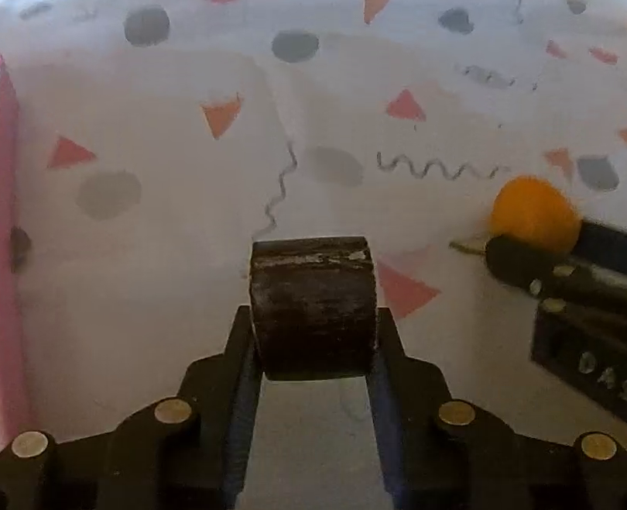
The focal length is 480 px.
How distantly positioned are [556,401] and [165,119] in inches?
8.72

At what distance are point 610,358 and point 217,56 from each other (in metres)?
0.263

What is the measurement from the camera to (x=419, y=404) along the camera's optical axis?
8.3 cm

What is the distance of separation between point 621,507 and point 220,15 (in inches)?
12.48

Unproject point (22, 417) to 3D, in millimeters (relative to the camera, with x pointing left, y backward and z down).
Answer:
(85, -116, 51)

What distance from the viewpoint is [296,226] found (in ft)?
0.641

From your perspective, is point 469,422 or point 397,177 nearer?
point 469,422

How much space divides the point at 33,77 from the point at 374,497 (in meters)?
0.284

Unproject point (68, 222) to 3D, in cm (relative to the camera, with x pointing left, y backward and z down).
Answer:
(10.3, -18.2, -1.1)

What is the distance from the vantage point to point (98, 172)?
7.96 inches

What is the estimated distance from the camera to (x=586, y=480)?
0.199ft

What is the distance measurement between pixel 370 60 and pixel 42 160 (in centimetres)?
20.3

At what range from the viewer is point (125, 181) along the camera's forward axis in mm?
201

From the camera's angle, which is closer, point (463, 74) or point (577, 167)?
point (577, 167)

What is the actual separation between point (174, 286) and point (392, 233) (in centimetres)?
9.2

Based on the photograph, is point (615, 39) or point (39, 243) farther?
point (615, 39)

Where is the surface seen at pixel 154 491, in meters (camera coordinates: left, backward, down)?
(0.023, -0.061, 0.035)

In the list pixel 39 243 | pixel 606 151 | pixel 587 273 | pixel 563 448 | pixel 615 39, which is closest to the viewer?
pixel 563 448

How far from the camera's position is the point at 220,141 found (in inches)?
8.89

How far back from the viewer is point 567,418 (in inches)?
5.83

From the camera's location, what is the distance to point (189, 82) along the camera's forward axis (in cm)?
25.4

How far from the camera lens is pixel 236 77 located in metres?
0.260

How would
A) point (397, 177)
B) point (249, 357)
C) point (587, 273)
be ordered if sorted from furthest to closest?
point (397, 177) → point (587, 273) → point (249, 357)
